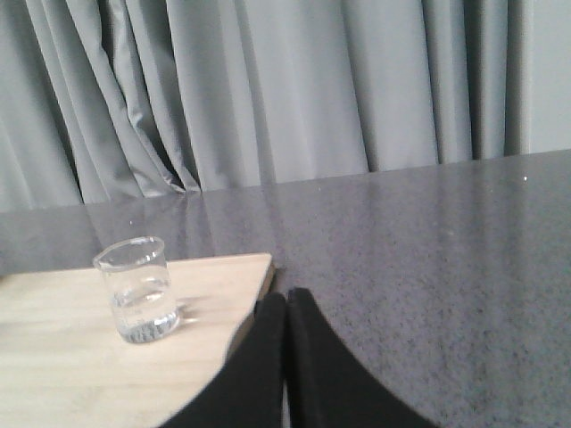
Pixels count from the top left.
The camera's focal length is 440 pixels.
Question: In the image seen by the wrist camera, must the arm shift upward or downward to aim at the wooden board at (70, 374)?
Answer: down

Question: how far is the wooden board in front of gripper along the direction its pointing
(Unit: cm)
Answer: 13.9

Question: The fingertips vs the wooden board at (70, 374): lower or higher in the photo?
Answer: higher

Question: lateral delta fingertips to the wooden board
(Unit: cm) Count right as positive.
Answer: -14.4

